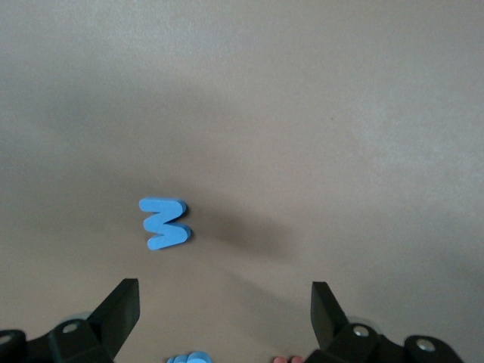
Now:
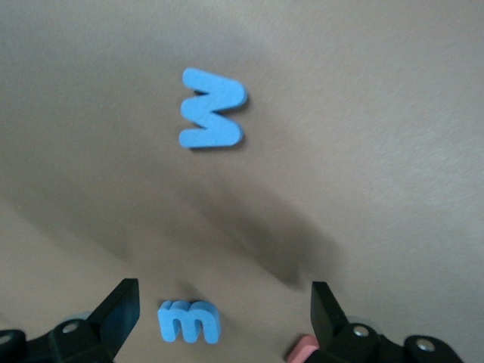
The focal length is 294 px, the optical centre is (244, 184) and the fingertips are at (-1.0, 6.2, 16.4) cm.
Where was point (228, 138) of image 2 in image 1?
[180, 237]
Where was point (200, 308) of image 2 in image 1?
[195, 358]
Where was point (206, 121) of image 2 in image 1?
[162, 230]
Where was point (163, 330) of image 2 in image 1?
out of view
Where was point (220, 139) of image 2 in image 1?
[175, 239]
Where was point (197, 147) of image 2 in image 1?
[162, 248]
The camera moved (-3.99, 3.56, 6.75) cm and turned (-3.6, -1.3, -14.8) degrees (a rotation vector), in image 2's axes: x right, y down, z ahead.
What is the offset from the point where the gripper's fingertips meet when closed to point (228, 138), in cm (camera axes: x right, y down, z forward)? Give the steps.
In image 1: (180, 237)
Lens distortion: small
Without the rotation = (180, 237) rotated by (3.6, 1.3, 14.8) degrees = (178, 201)
Parallax in y = 201 - 138 = 63 px
Pixels from centre = 201 - 184 = 17 px
Depth = (focal length * move down - pixels from centre * move ahead) / parallax = (294 * 3.56 - 17 * 6.75) / 63 = (1046.64 - 114.75) / 63 = 931.89 / 63 = 14.8 cm
Right of the camera = (x - centre x) * depth / focal length = (228 - 244) * 14.8 / 294 = -0.8 cm
Down from the camera = (y - centre y) * depth / focal length = (138 - 184) * 14.8 / 294 = -2.3 cm
Offset = (right, down, depth) - fingertips = (-0.8, -2.3, 14.8) - (-1.0, 6.2, 16.4) = (0.2, -8.5, -1.6) cm
Would closing now pinch that exact spot? no
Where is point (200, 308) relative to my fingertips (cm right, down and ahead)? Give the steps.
In image 1: (195, 358)
Lens distortion: small
Without the rotation = (195, 358) rotated by (3.6, 1.3, 14.8) degrees = (164, 317)
Parallax in x = 164 - 200 = -36 px
Pixels from centre = 164 - 244 = -80 px
Depth = (focal length * move right - pixels from centre * move ahead) / parallax = (294 * (-3.99) - (-80) * 6.75) / (-36) = (-1173.06 - (-540)) / (-36) = -633.06 / (-36) = 17.6 cm
Right of the camera = (x - centre x) * depth / focal length = (200 - 244) * 17.6 / 294 = -2.6 cm
Down from the camera = (y - centre y) * depth / focal length = (308 - 184) * 17.6 / 294 = 7.4 cm
Offset = (right, down, depth) - fingertips = (-2.6, 7.4, 17.6) - (-1.0, 6.2, 16.4) = (-1.6, 1.2, 1.2) cm
Would closing now pinch that exact spot? maybe
